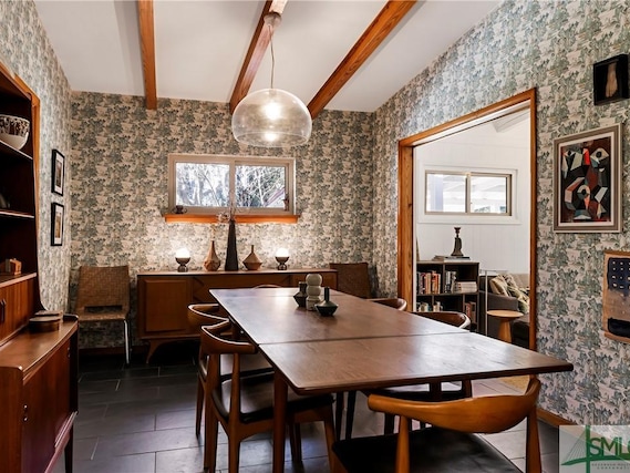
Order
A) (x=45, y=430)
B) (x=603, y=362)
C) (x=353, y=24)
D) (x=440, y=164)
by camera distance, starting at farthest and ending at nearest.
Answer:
1. (x=440, y=164)
2. (x=353, y=24)
3. (x=603, y=362)
4. (x=45, y=430)

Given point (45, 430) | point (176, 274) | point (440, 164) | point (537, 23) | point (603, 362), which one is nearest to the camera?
point (45, 430)

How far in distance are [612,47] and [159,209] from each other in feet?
14.0

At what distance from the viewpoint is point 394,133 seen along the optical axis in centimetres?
522

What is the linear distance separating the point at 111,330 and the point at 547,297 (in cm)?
416

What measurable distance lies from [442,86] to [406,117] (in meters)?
0.68

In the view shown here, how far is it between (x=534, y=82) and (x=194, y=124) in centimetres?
350

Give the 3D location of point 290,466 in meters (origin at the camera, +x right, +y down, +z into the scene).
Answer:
(-0.13, 1.19, 2.42)

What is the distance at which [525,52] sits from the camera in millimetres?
3271

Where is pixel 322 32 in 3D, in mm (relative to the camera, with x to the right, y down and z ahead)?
(65, -1713, 3926)

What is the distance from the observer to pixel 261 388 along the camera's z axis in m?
2.16

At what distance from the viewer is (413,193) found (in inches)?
200

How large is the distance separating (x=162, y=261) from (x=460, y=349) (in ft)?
13.2

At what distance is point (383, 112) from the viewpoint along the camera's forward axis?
5501 millimetres

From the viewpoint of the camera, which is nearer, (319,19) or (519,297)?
(319,19)

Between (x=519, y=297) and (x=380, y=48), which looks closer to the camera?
(x=380, y=48)

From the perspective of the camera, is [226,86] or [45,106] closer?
[45,106]

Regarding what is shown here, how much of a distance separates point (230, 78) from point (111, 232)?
80.0 inches

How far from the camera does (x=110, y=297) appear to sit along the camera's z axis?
4736mm

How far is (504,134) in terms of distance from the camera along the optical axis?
6175 mm

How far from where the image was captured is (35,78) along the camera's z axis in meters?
3.44

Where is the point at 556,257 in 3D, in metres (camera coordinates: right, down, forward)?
(1.57, 0.14, 3.02)

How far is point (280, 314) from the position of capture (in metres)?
2.42
